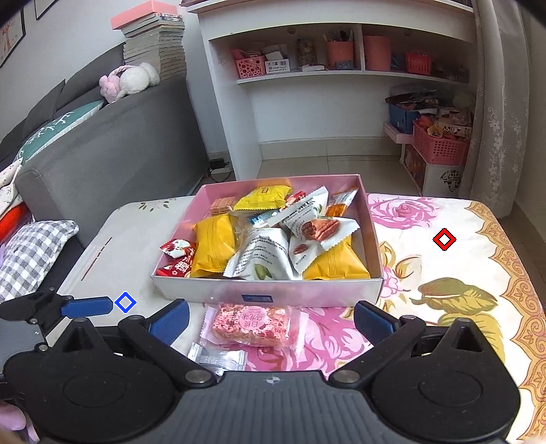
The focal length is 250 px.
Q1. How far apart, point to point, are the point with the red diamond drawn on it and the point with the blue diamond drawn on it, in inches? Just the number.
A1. 18.0

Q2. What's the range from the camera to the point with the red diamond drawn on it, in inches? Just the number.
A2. 11.8

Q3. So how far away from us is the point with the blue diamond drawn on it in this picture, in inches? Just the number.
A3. 12.0

